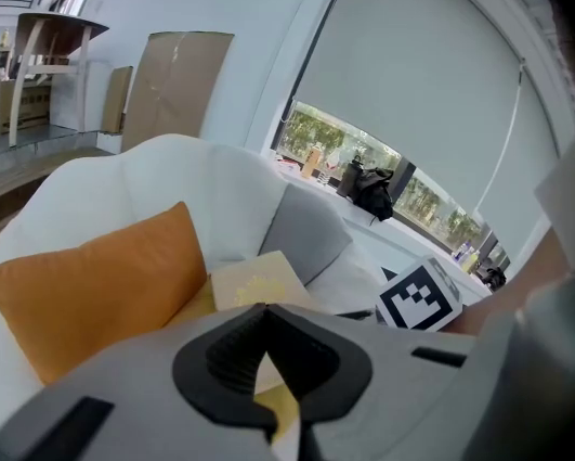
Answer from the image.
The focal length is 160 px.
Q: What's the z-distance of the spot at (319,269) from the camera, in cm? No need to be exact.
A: Maybe 43 cm.
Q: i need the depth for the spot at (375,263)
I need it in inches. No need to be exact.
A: It's about 18 in away.
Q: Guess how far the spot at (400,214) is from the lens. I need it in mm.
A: Maybe 1190 mm.
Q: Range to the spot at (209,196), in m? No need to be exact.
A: Approximately 0.37 m.
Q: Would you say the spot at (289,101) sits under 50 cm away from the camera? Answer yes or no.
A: No.
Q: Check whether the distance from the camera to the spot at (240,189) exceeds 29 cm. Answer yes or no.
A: Yes.
